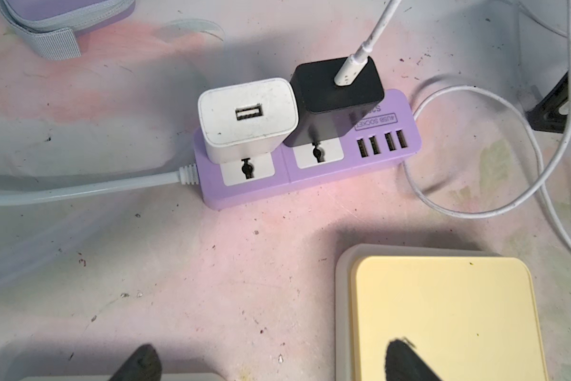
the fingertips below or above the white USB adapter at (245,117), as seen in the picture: below
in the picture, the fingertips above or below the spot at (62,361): above
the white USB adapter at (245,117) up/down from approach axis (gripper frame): 3.9 centimetres up
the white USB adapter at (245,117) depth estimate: 15.0 centimetres
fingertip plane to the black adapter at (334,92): 10.3 centimetres
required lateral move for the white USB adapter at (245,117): left
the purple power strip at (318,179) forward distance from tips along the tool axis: 12.7 centimetres
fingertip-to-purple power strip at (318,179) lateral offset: 3.2 centimetres to the right
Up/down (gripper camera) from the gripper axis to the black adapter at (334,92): up
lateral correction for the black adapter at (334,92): right
